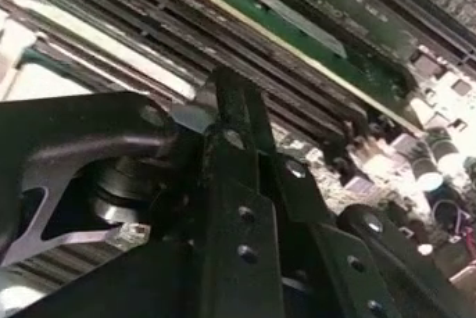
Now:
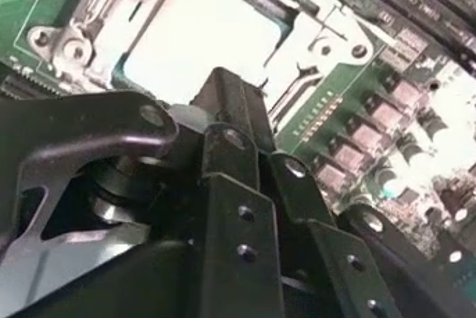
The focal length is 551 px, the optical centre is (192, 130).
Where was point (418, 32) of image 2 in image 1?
[278, 119]
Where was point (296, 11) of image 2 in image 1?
hidden
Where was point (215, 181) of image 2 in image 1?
on the gripper
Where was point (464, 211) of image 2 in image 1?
hidden
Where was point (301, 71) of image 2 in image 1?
hidden
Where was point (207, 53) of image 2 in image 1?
hidden
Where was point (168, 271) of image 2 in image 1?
on the gripper
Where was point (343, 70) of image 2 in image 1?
hidden
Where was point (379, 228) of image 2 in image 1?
on the gripper
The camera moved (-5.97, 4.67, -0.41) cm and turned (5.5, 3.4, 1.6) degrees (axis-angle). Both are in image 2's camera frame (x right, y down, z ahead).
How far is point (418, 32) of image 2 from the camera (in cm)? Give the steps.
Match in image 1: (278, 119)
Lens distortion: small
With the camera's turn undone = (278, 119) rotated by (-5.5, -3.4, -1.6) degrees = (245, 170)
Shift in x = 245 - 418 = -173 px
Pixels from centre = 245 - 192 = 53 px
Depth = (focal length * move right - pixels from centre * move ahead) / shift = (551 * (-5.97) - 53 * (-0.41)) / (-173) = (-3289.47 - (-21.73)) / (-173) = -3267.74 / (-173) = 18.9 cm
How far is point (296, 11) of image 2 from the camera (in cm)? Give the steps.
Match in image 1: hidden, so can't triangulate
Depth ≈ 18.3 cm
